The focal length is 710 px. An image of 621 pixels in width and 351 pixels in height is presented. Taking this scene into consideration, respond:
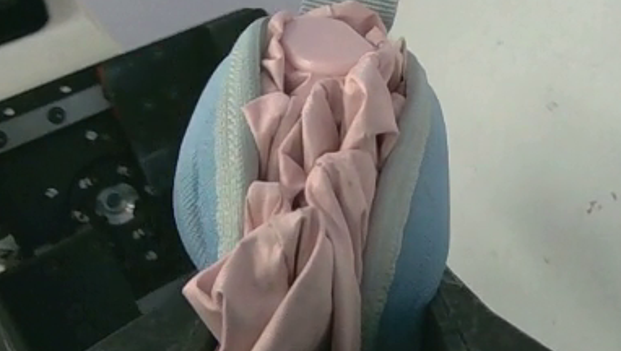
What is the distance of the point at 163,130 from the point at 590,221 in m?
0.277

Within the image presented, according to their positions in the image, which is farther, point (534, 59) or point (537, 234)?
point (534, 59)

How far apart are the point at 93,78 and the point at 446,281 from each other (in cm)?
17.5

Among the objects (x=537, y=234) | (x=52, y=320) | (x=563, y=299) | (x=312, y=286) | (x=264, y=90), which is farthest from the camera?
(x=537, y=234)

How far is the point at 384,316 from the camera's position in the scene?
0.347ft

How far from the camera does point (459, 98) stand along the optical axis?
0.554 m

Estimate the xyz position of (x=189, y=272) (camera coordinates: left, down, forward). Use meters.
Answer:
(0.046, 0.037, 0.271)

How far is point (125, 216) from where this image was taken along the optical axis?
259 millimetres

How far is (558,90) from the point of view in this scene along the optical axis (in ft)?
1.527

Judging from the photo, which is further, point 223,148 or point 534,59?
point 534,59

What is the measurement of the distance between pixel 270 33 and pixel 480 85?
43.4 cm

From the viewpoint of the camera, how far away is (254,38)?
0.415 ft

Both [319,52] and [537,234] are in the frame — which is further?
[537,234]

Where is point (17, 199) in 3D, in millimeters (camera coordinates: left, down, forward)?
(100, 8, 244)

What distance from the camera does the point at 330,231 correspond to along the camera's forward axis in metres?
0.100

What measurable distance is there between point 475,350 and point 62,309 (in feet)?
0.596

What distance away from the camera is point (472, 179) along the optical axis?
20.29 inches

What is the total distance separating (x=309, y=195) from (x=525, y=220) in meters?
0.385

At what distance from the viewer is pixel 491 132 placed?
513 millimetres

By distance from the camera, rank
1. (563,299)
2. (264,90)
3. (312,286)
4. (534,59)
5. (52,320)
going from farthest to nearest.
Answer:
(534,59) > (563,299) > (52,320) > (264,90) > (312,286)

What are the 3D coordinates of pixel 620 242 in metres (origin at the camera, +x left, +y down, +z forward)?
(-0.176, 0.038, 0.392)

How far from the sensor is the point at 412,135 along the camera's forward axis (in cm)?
11.2

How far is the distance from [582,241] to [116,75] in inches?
11.63
